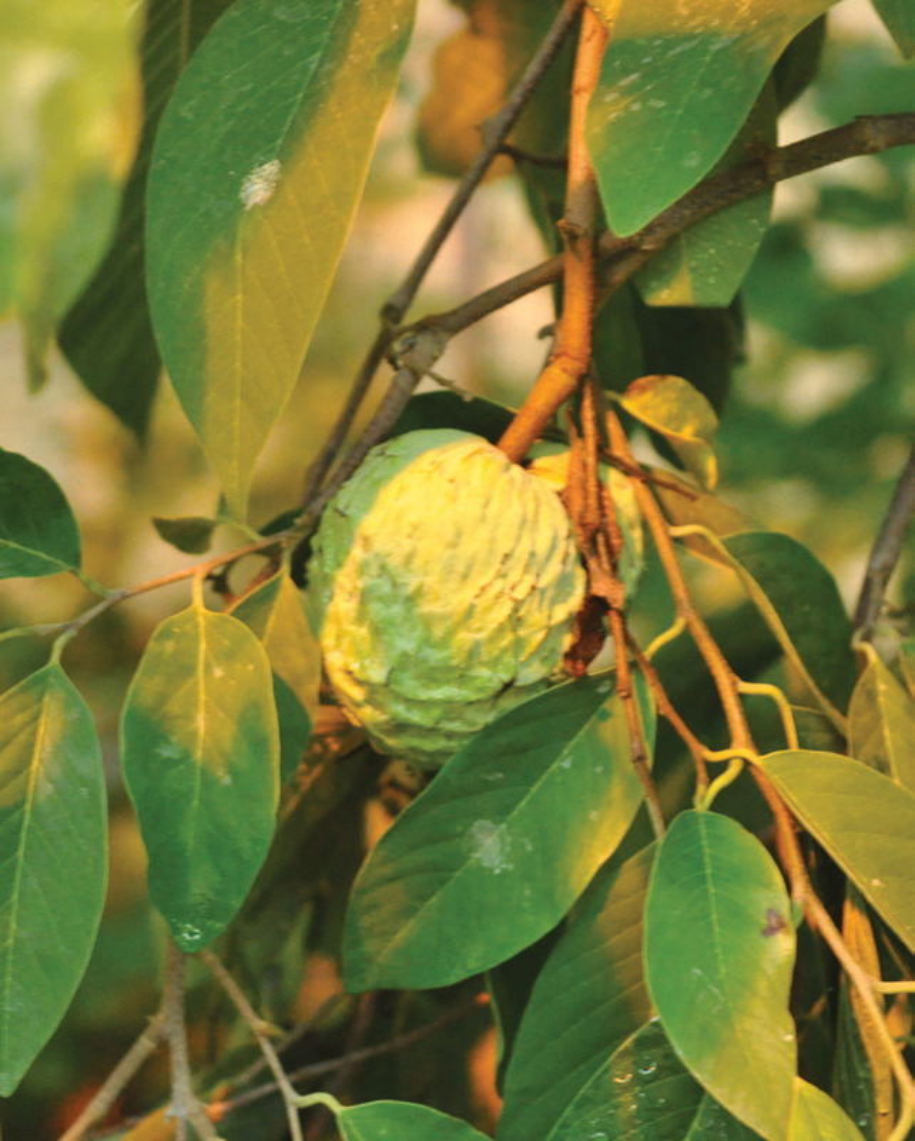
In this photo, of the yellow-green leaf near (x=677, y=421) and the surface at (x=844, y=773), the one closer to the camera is the surface at (x=844, y=773).
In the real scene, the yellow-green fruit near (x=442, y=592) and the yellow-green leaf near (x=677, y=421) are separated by 9 cm, point to point.
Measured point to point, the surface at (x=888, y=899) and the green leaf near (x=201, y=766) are 15 cm apart.
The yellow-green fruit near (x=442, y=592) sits 38 cm from the camera.
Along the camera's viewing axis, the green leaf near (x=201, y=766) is 37 cm out.
